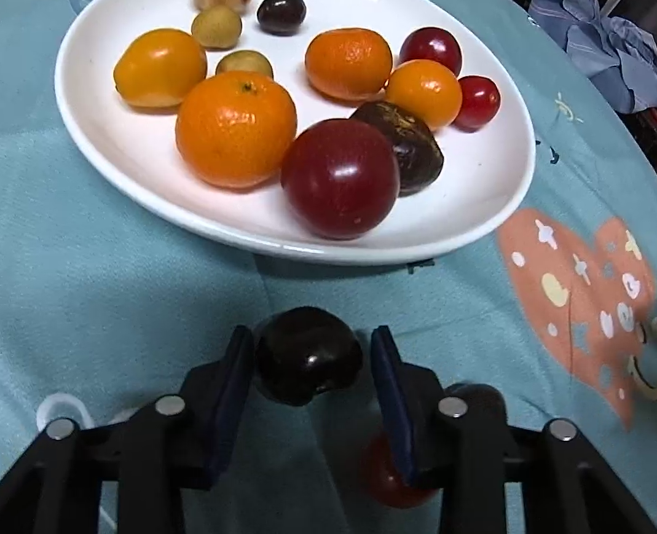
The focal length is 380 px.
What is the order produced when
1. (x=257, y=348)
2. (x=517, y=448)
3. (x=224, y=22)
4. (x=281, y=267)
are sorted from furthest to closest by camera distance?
(x=224, y=22), (x=281, y=267), (x=257, y=348), (x=517, y=448)

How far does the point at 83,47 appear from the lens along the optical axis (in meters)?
0.127

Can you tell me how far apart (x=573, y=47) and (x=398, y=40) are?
2.634 ft

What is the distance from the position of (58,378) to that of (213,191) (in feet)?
0.292

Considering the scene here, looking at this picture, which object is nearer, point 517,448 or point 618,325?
point 517,448

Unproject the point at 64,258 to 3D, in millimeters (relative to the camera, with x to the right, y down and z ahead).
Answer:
(-97, -1, 115)

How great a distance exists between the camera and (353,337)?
0.376ft

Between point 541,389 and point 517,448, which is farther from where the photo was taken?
point 541,389

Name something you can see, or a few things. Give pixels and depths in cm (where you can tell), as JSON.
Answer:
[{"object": "red fruit", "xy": [391, 476]}, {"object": "dark plum", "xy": [308, 356], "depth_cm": 10.4}, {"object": "white oval plate", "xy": [489, 193], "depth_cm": 16.0}]

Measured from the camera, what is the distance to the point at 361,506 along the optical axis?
4.37 inches

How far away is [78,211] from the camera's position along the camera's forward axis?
123 millimetres

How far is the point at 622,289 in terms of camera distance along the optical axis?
190mm

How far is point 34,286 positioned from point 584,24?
3.793 feet

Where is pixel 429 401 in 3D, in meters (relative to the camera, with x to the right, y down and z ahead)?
(0.024, 0.032, 0.083)

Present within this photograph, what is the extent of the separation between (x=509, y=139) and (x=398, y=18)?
127 millimetres

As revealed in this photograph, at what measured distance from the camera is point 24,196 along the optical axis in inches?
4.60

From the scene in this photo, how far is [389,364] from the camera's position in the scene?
99mm

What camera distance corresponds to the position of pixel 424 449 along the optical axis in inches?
2.76
